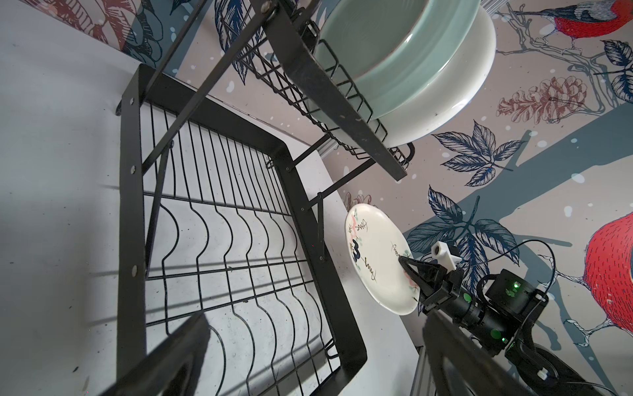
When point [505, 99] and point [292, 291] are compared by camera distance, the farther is point [505, 99].
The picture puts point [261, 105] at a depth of 63.0 cm.
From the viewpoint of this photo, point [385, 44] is 20.8 cm away.
